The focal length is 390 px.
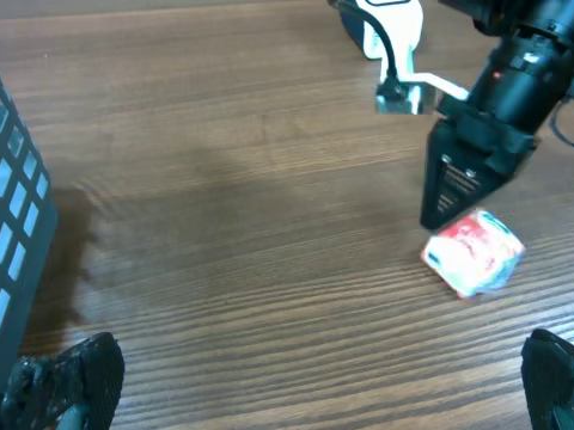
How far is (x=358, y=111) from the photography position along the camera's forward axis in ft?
1.51

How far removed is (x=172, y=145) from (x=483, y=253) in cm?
32.4

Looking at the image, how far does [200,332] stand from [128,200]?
0.15 m

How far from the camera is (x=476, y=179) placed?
268 millimetres

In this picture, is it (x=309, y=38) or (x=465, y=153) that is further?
(x=309, y=38)

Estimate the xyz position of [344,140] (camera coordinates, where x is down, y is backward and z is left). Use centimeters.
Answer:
(-8.3, -42.9, -6.5)

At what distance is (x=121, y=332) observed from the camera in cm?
30.2

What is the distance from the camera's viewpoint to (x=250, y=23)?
0.58 metres

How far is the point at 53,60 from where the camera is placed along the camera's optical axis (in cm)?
52.1

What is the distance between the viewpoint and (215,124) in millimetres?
446

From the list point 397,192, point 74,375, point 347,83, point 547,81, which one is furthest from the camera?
point 347,83

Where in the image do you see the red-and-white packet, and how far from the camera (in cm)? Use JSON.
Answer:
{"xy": [475, 253], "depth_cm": 29.8}

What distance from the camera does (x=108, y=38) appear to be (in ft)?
1.82

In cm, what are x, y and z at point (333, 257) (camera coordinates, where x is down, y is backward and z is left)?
(3.7, -33.8, -4.1)

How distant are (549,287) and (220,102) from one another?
1.297ft

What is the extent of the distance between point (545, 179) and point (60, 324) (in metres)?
0.47

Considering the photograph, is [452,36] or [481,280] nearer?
[481,280]

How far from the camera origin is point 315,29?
1.889 ft
